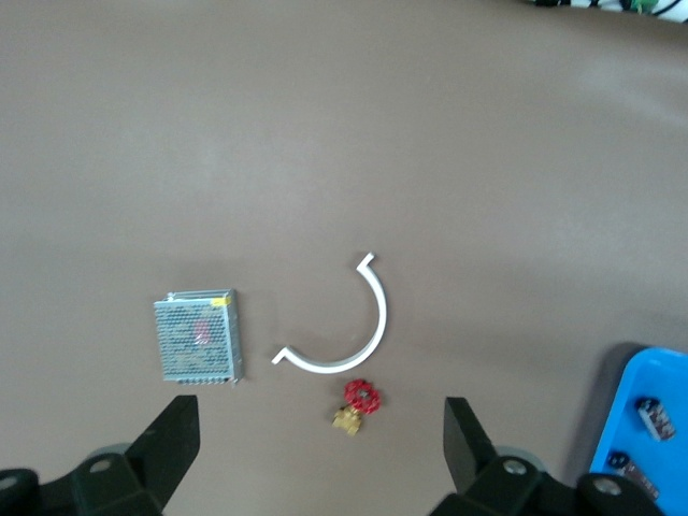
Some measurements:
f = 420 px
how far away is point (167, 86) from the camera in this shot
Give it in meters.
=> Close to 0.564 meters.
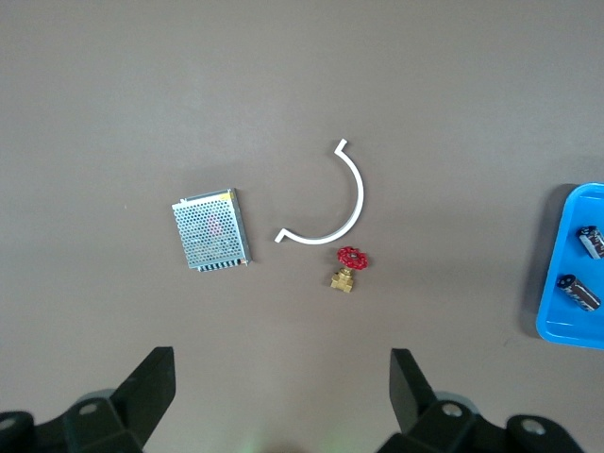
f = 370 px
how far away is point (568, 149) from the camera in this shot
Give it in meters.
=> Close to 0.570 meters.
